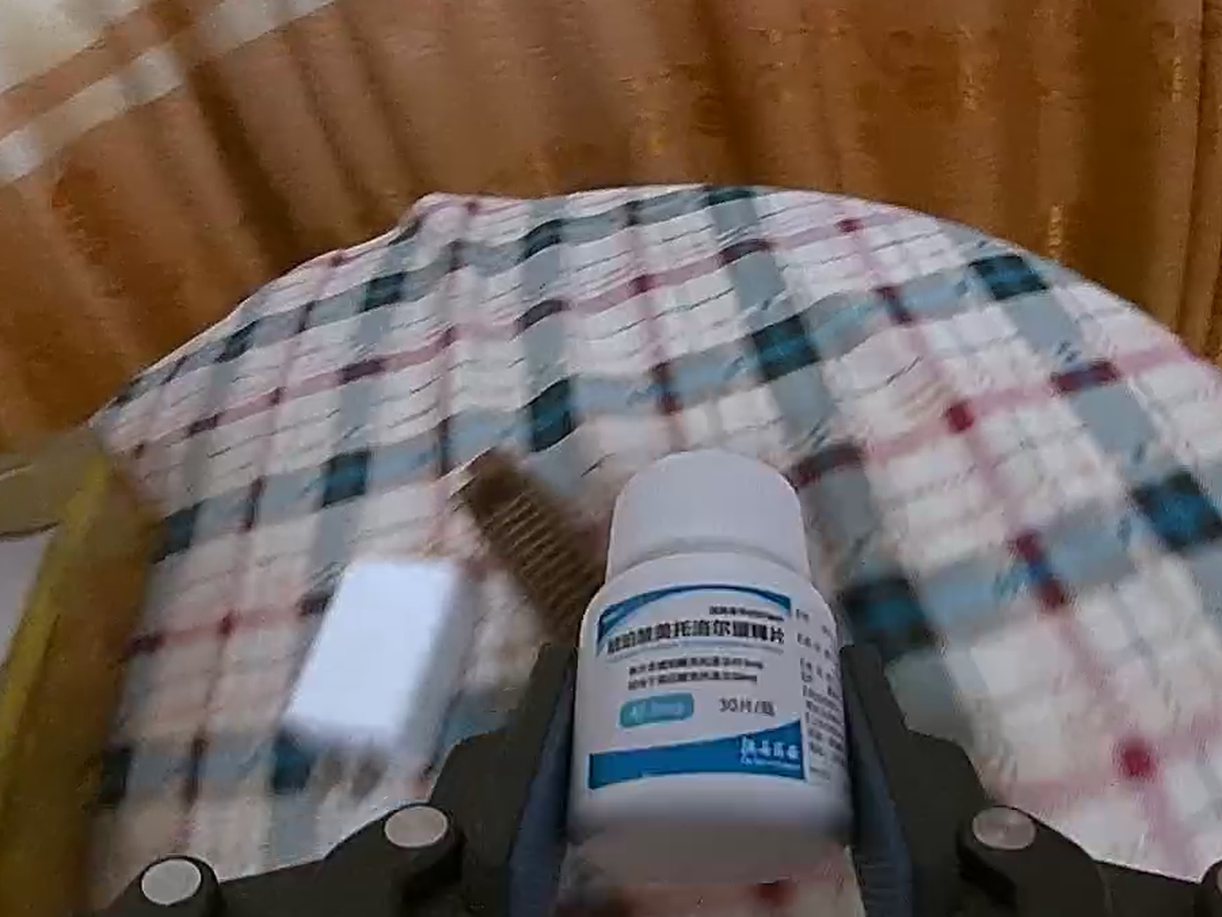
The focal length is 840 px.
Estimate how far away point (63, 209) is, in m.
0.460
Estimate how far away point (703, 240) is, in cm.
31.4
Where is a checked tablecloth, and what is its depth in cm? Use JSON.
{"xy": [1031, 521], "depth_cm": 19.6}
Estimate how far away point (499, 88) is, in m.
0.481
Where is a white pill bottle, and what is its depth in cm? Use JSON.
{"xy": [707, 680], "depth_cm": 9.2}
